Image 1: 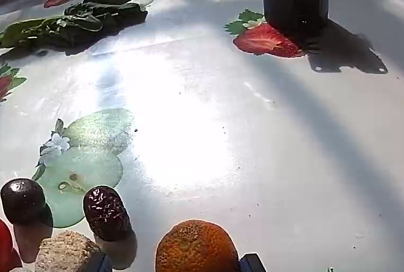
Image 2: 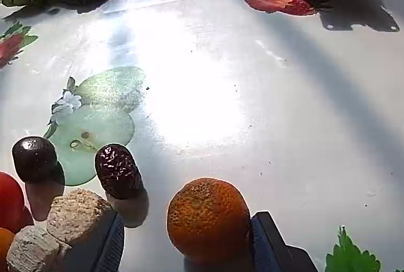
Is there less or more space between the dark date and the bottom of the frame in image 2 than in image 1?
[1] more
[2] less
1

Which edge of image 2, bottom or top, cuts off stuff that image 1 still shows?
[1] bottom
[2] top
2

